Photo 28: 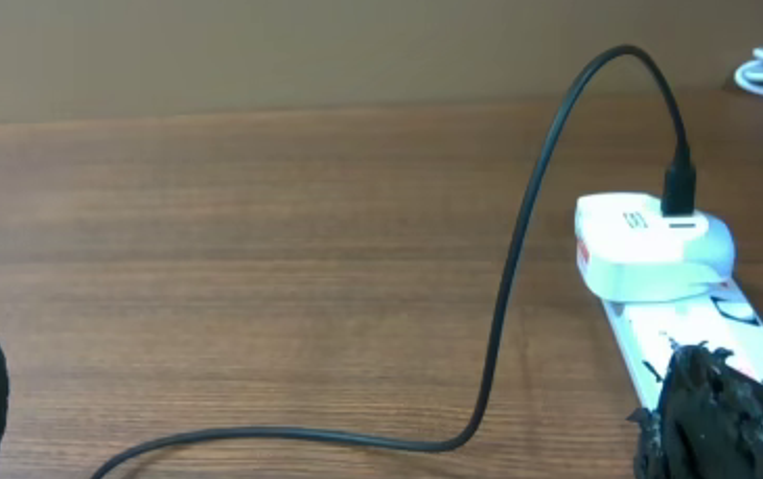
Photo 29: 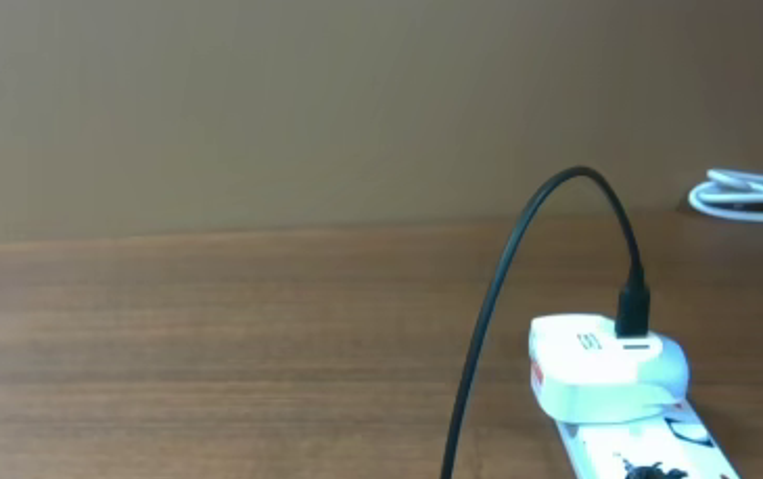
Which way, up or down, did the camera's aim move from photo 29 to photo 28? down
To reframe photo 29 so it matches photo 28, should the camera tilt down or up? down
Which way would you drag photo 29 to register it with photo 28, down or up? up
